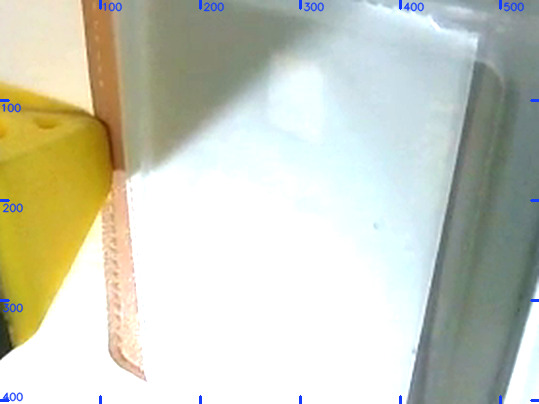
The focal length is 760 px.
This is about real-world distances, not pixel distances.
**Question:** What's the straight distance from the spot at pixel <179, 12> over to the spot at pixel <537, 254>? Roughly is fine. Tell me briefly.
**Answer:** Just about 62 millimeters.

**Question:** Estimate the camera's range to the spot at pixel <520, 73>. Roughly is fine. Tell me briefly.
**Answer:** Maybe 84 millimeters.

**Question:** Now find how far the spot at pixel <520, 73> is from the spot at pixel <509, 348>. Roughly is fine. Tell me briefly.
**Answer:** Looks like 37 millimeters.

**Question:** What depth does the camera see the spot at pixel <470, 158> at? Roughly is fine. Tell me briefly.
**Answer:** Estimated at 92 millimeters.

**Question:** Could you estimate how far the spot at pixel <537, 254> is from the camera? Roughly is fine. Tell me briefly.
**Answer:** About 93 millimeters from the camera.

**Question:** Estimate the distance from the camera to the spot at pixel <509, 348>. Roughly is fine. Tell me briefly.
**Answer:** That's 101 millimeters.

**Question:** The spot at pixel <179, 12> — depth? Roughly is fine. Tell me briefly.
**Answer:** Looks like 115 millimeters.

